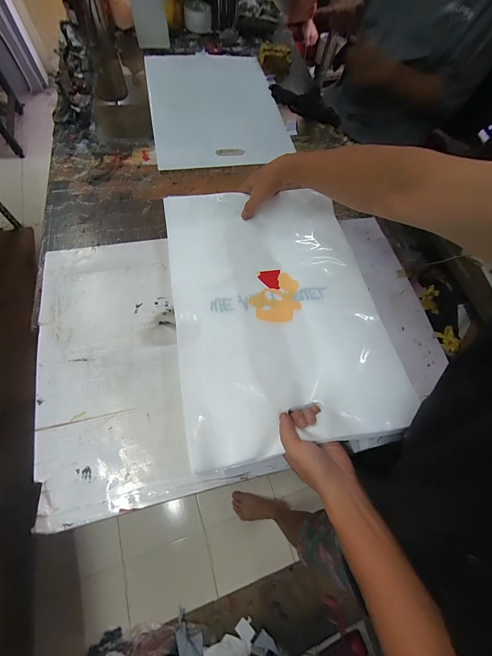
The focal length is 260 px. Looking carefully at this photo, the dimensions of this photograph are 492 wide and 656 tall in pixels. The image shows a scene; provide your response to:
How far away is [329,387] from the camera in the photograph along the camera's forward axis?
1.387ft

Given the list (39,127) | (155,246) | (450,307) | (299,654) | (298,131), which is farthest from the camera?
(39,127)

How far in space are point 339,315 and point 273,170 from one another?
0.279 metres

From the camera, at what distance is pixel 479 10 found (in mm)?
608

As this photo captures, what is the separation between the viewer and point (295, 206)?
0.548 metres

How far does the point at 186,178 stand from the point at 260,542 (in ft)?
4.115

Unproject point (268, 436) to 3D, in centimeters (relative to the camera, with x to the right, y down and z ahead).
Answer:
(3.3, 15.7, 38.1)

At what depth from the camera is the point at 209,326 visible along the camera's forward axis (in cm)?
44.8

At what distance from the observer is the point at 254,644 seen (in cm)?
88.1

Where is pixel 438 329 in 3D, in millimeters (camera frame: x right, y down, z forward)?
(954, 8, 1308)

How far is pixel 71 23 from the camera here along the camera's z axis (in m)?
0.756

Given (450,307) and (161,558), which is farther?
(450,307)

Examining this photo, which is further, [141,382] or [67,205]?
[67,205]

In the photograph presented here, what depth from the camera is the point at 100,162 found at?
612 mm

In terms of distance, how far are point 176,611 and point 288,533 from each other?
1.689ft

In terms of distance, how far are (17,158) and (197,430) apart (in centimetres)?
210.1

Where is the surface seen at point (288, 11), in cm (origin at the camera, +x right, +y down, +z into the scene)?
(24.7, -183.2, 152.5)

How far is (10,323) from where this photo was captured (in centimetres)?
125.0

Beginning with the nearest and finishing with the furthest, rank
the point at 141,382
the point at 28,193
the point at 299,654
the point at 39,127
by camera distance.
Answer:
the point at 141,382 → the point at 299,654 → the point at 28,193 → the point at 39,127

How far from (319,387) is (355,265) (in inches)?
10.57

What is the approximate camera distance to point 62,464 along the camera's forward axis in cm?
37.7

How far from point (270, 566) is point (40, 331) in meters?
1.129

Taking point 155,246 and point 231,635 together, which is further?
point 231,635
